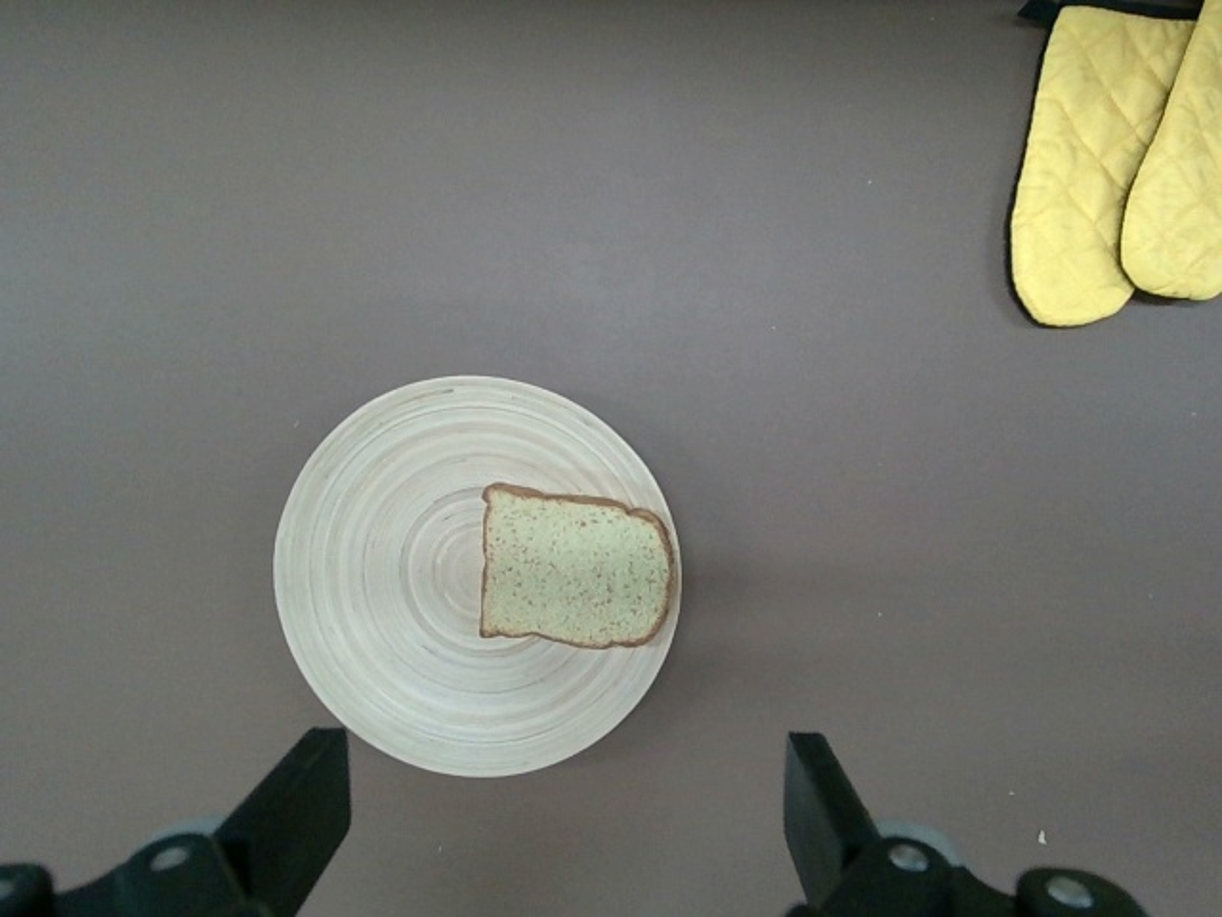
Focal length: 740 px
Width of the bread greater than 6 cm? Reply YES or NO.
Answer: YES
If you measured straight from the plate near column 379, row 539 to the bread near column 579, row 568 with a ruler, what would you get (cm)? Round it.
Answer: Approximately 16 cm
